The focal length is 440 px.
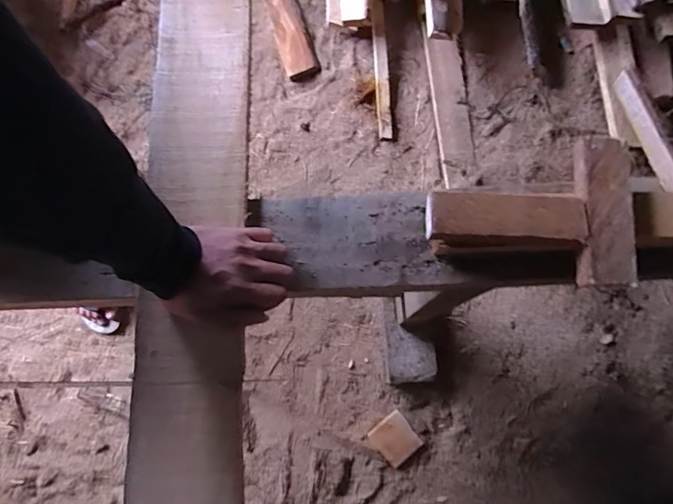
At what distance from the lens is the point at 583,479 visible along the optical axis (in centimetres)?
104.8

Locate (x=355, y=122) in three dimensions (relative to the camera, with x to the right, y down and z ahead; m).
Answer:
(0.056, -0.380, 1.282)

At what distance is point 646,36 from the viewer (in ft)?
4.004

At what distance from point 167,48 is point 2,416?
1102 millimetres

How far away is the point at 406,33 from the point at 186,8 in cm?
96.9

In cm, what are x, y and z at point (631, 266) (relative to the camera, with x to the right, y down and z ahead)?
(25.8, 1.3, 38.5)

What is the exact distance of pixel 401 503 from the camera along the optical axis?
1.076m

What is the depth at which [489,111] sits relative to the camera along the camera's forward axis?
1.282 m

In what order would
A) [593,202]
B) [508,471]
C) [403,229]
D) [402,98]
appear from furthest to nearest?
[402,98]
[508,471]
[403,229]
[593,202]

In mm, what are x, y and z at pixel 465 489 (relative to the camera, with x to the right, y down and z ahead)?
(317, 581, 1075)

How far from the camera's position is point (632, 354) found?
109.4cm

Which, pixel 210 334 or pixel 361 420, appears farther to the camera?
pixel 361 420

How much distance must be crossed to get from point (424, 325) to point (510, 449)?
362 millimetres

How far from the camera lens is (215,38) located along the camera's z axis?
1.745 feet

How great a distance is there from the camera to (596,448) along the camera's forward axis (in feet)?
3.426

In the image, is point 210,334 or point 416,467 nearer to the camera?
point 210,334

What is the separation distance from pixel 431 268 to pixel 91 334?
3.410 ft

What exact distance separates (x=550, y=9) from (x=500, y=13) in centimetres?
14.6

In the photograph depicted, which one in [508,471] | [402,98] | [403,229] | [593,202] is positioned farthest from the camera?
[402,98]

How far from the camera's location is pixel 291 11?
1.381m

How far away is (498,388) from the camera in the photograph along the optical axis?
1.099 meters

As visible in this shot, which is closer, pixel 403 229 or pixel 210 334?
pixel 210 334

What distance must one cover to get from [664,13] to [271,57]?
3.554 feet
